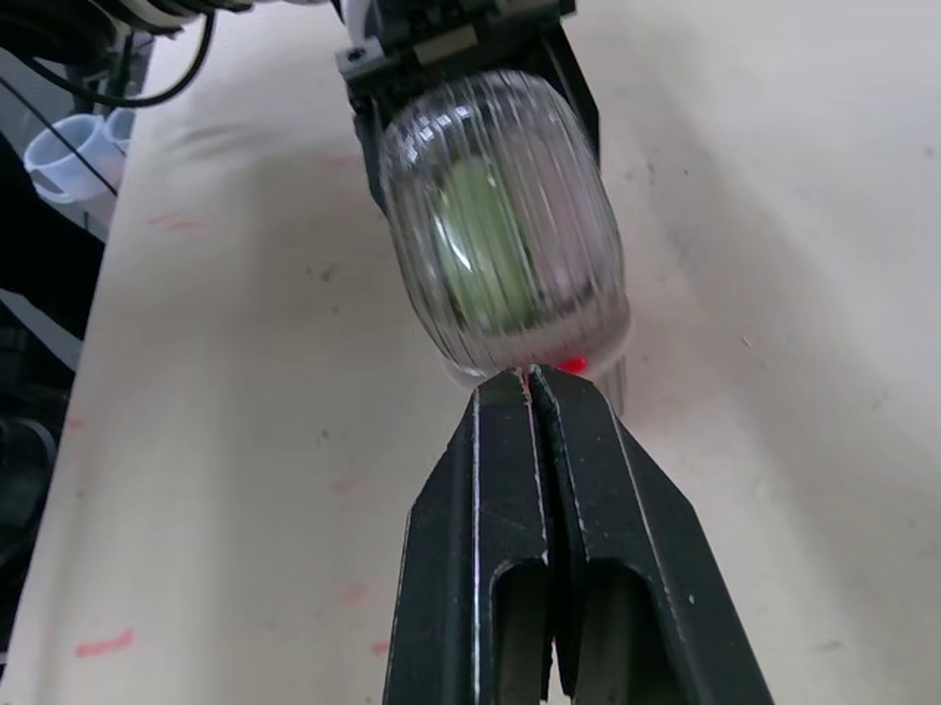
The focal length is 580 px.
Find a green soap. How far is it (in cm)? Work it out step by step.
Position in the image: (481, 248)
Edges: (460, 162), (503, 331)
Apparent span = √((503 − 460)² + (331 − 162)²) = 174 px
Actual span ≈ 3.9 cm
Distance = focal length × actual span ÷ apparent span = 580 × 3.9 ÷ 174 = 13.0 cm
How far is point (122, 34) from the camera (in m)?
0.293
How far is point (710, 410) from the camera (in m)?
0.187
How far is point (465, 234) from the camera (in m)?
0.127
